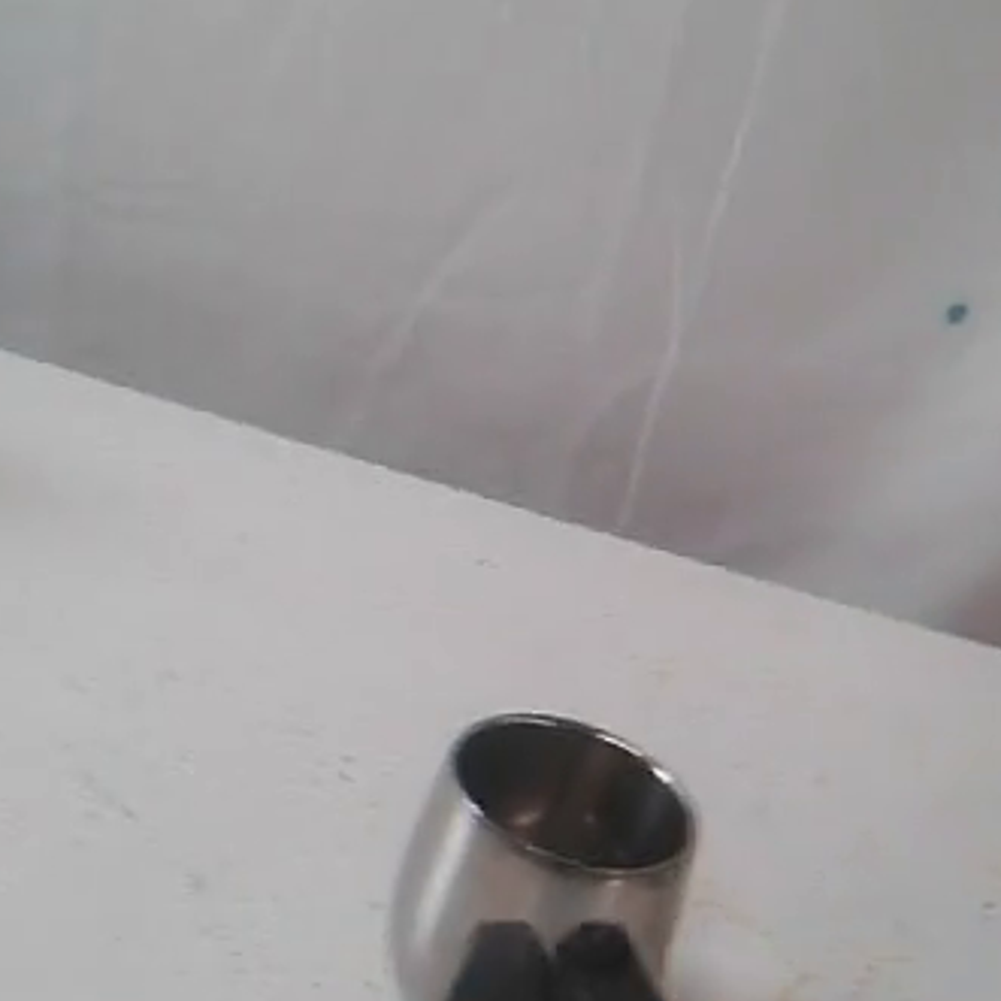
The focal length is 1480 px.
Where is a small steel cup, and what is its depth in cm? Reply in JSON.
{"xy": [542, 860], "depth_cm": 34.5}
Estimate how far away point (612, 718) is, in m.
0.566
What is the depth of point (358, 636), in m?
0.567
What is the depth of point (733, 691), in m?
0.616
